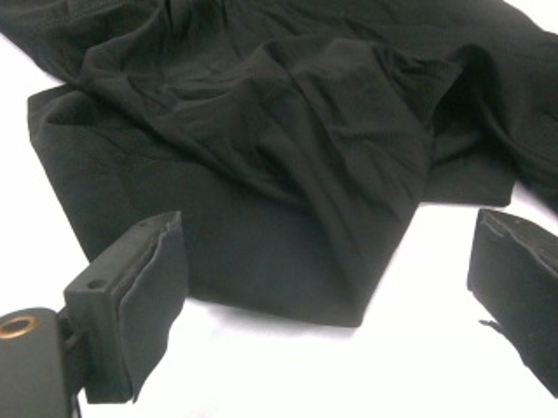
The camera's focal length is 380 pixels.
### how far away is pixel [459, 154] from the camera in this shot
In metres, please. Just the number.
0.197

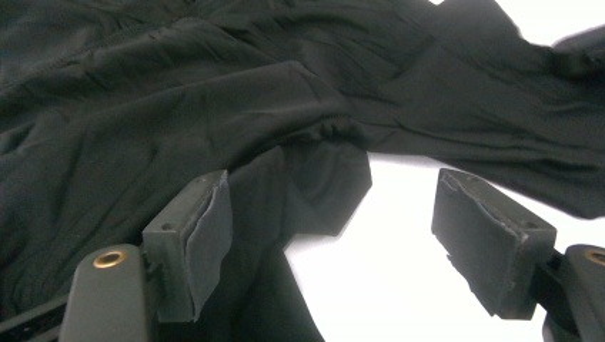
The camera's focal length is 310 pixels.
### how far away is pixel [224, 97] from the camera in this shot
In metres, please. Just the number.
0.176

